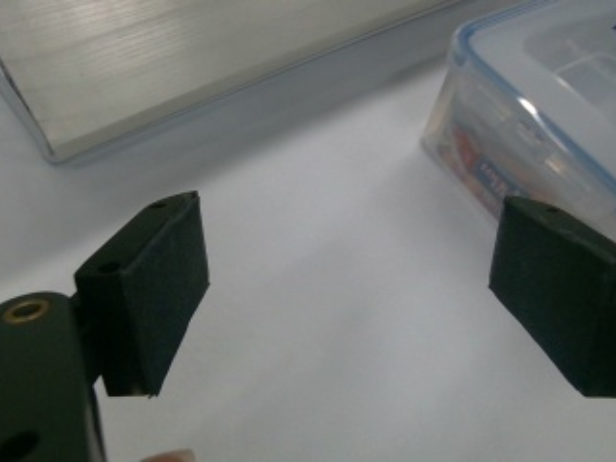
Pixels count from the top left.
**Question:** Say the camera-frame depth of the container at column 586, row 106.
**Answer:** around 162 millimetres

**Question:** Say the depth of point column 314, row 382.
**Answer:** around 169 millimetres

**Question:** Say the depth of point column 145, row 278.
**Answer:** around 79 millimetres

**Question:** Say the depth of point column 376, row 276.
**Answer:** around 196 millimetres

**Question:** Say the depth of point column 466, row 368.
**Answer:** around 177 millimetres

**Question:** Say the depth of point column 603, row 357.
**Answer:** around 76 millimetres

